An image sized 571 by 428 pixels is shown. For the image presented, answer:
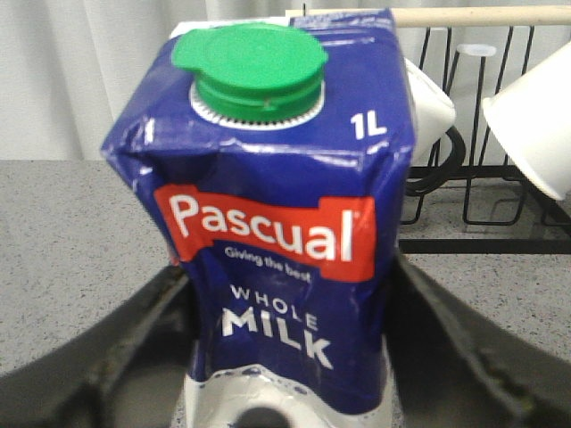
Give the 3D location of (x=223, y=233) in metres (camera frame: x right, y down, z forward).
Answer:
(-0.014, 0.008, 0.097)

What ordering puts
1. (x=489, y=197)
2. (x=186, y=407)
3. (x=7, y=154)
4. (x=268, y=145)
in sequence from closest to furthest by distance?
(x=268, y=145), (x=186, y=407), (x=489, y=197), (x=7, y=154)

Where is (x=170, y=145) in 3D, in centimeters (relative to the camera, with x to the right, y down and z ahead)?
(-2.2, -0.9, 8.3)

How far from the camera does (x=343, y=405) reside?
0.118 metres

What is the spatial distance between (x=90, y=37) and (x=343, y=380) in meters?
0.452

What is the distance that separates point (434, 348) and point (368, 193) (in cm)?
3.3

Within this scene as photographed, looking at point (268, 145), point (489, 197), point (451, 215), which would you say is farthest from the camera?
point (489, 197)

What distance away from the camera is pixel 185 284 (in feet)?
0.345

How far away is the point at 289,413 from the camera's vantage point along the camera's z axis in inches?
5.07

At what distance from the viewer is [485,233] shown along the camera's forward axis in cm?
37.1

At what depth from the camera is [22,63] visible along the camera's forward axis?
1.551 feet

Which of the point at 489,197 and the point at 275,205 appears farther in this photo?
the point at 489,197

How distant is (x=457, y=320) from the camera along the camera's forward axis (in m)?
0.081

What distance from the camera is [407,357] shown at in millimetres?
101

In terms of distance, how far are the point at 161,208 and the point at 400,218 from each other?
0.049m

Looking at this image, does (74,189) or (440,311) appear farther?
(74,189)

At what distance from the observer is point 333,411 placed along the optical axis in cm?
12.1

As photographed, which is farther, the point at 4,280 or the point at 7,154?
the point at 7,154

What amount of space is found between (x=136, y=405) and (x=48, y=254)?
1.092 ft

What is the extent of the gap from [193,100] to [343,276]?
0.048 meters

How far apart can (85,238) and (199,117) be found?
33.9 centimetres

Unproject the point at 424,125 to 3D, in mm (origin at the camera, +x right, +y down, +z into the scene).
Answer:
(89, -46, 285)

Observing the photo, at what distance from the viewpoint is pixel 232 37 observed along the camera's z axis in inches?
3.58
